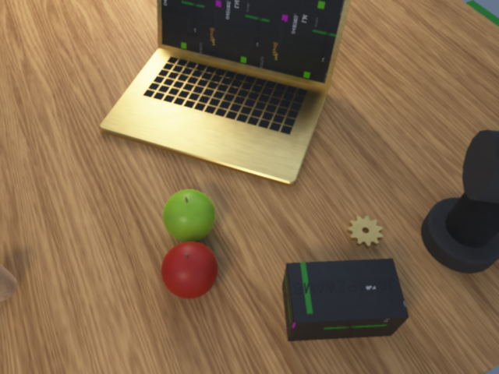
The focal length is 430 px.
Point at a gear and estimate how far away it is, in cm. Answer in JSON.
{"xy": [362, 236], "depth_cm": 58.8}
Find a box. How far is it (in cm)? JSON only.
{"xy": [342, 299], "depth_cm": 47.1}
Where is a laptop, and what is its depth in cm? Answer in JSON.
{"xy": [235, 83], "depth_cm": 75.6}
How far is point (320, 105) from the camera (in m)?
0.73
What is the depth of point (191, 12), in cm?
75.3
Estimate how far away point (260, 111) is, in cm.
71.8
